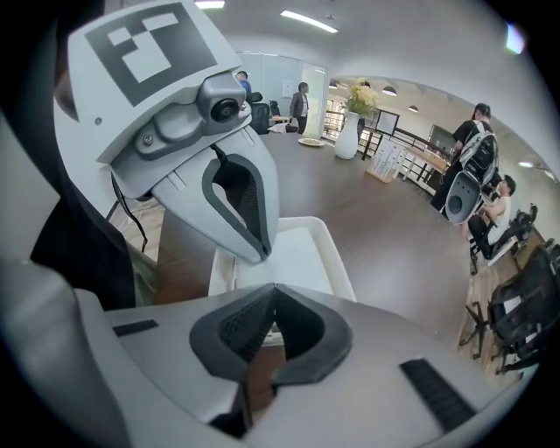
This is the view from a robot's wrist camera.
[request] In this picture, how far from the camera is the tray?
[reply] Approx. 14.1 cm
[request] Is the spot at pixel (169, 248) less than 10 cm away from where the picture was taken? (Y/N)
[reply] N
